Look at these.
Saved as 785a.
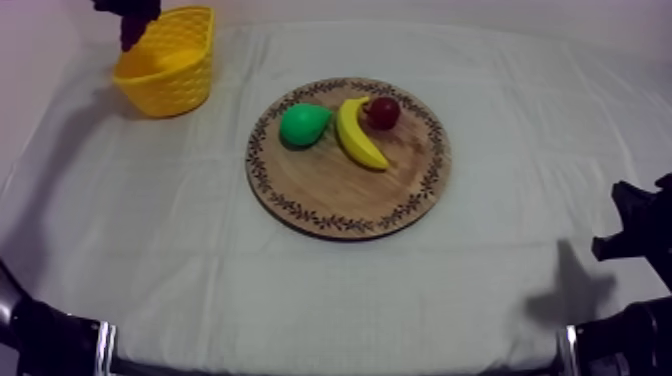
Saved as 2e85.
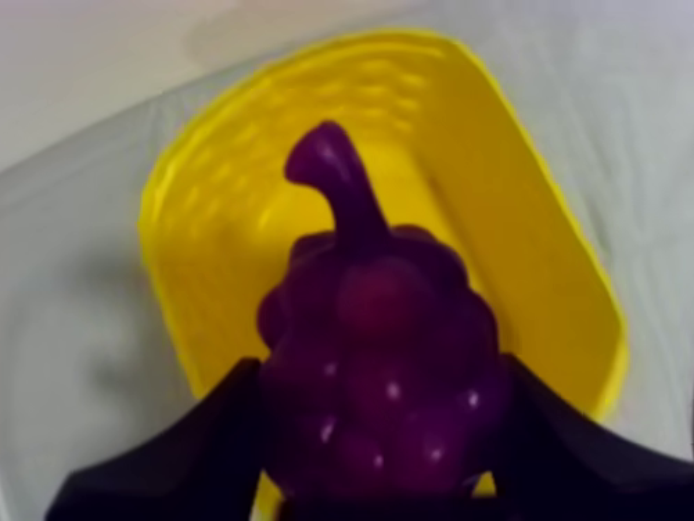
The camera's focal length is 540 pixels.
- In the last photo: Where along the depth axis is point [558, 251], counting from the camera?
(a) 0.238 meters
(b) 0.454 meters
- (a)
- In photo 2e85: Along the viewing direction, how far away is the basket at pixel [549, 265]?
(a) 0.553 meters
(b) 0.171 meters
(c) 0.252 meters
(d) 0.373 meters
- (c)
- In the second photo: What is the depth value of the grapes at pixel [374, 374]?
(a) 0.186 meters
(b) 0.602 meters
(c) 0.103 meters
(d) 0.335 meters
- (c)
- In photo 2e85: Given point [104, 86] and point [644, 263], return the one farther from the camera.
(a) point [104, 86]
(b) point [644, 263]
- (a)
